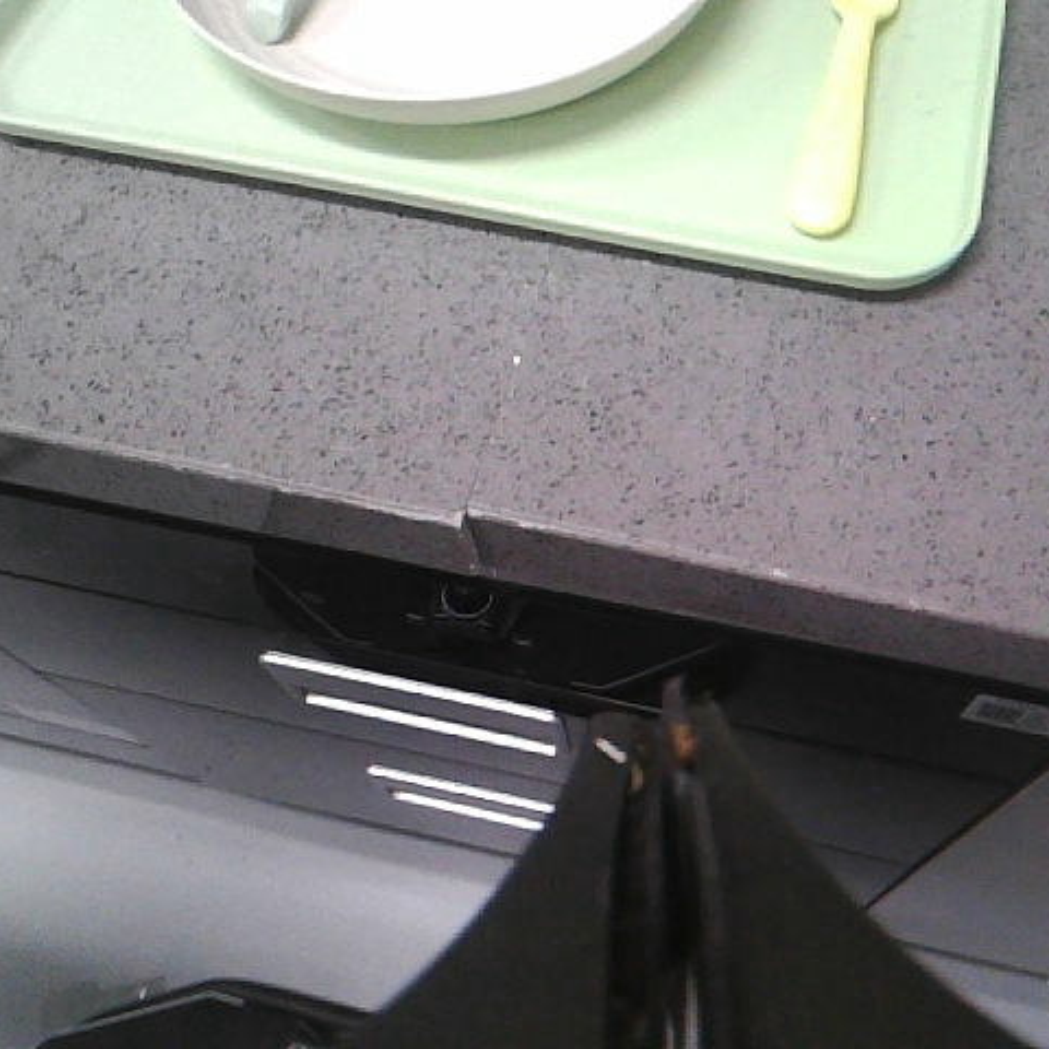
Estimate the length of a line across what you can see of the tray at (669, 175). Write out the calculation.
Physical size ≈ 32.8 cm
Edges: (68, 145), (988, 145)
Size in pixels = 988 - 68 = 920 px
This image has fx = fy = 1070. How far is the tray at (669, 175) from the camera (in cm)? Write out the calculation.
Depth = focal length × physical size / size in pixels = 1070 × 32.8 / 920 = 38.1 cm
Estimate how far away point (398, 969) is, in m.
1.037
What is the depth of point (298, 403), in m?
0.345
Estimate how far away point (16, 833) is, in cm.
109.7
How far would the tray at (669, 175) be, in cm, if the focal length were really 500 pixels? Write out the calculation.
Depth = focal length × physical size / size in pixels = 500 × 32.8 / 920 = 17.8 cm
